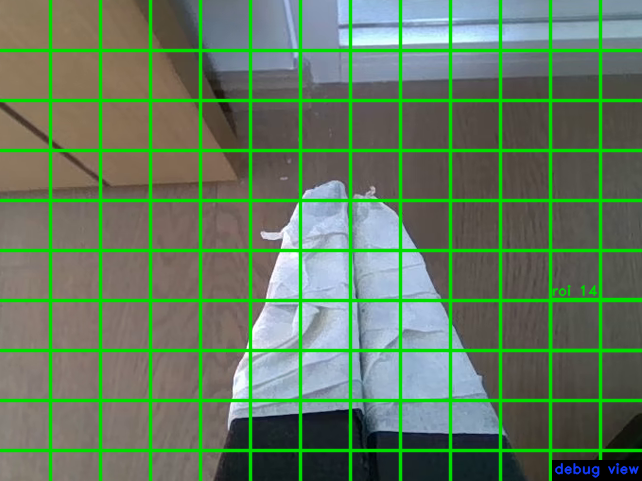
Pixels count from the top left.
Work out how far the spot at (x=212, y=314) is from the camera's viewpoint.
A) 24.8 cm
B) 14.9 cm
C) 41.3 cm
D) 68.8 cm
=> D)
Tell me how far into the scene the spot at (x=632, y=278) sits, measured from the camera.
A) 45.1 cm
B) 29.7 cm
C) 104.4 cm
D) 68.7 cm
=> D)
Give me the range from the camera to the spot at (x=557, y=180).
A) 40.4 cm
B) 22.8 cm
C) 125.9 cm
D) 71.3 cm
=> D)
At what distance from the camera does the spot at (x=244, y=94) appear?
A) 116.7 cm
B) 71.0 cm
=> B)
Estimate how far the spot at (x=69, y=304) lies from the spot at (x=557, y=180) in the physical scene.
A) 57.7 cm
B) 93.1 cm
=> A)
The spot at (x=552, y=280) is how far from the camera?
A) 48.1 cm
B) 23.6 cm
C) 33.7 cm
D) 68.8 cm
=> D)
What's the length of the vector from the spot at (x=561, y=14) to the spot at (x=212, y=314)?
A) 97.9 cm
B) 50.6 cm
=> B)
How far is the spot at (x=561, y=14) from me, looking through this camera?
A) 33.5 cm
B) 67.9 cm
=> B)
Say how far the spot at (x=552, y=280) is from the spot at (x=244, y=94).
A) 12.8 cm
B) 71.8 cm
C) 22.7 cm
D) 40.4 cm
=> D)
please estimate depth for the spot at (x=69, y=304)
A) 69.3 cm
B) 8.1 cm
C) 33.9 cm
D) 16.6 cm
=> A)
